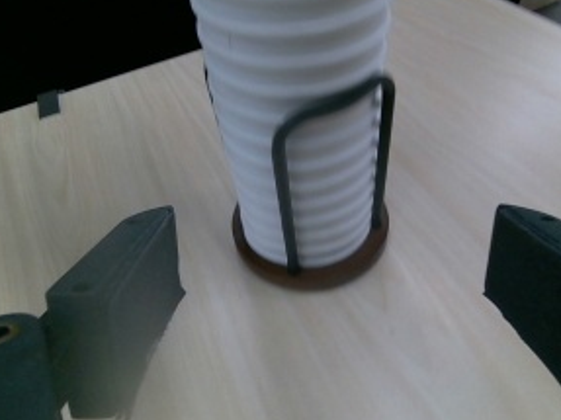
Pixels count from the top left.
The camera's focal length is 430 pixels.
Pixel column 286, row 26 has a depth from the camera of 0.16 m.
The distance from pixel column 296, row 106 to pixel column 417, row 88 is 0.26 m.
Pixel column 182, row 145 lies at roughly 0.38 m from the camera.
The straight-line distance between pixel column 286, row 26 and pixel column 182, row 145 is 0.24 m.
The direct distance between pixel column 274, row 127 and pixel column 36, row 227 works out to 0.24 m.
